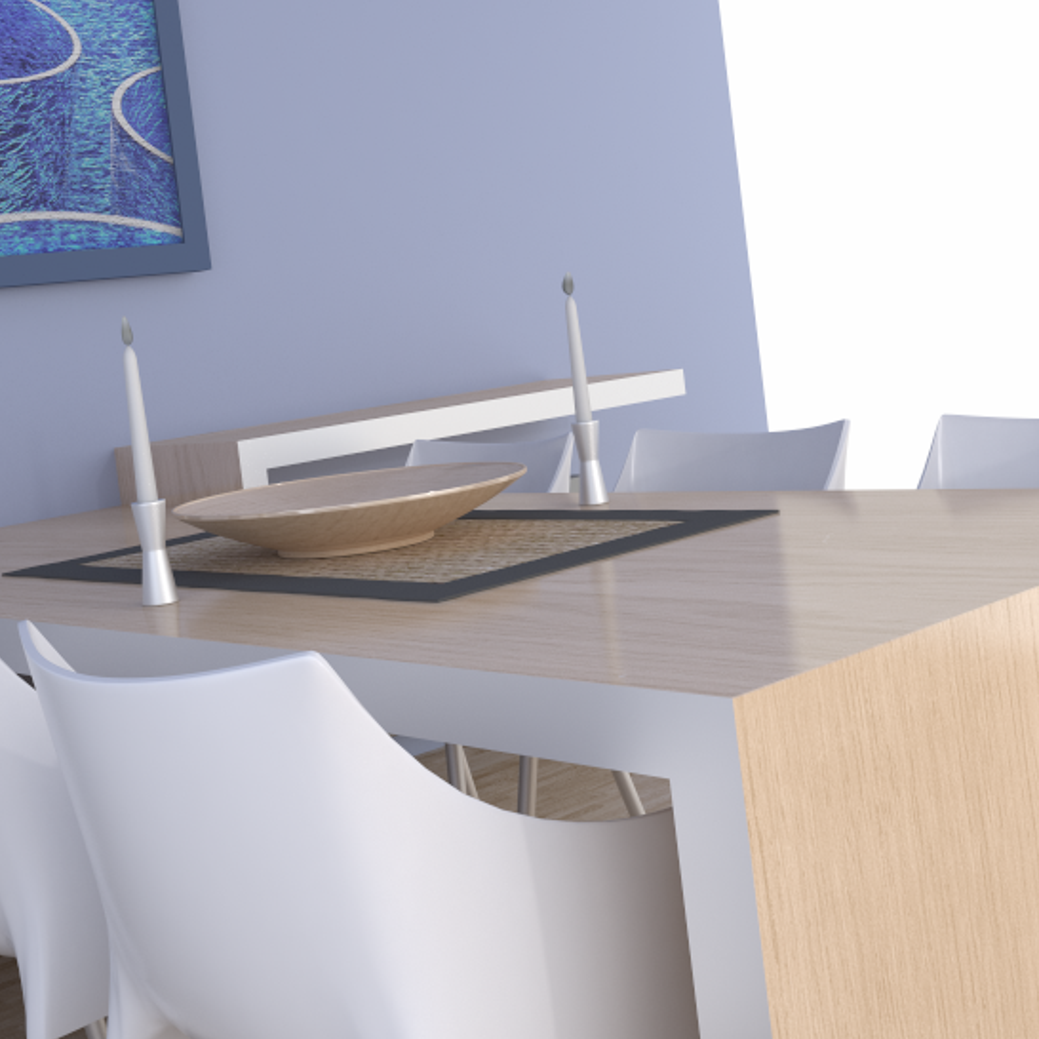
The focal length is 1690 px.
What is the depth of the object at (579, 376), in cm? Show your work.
Endpoints: (570, 275), (594, 505)
True size: about 34.4 cm
Apparent size = sqrt((594 - 570)^2 + (505 - 275)^2) = 231 px
Depth = focal length * true size / apparent size = 1690 * 34.4 / 231 = 251.7 cm
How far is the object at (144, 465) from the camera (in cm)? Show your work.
Endpoints: (124, 319), (160, 604)
True size: about 34.5 cm
Apparent size = sqrt((160 - 124)^2 + (604 - 319)^2) = 287 px
Depth = focal length * true size / apparent size = 1690 * 34.5 / 287 = 203.2 cm
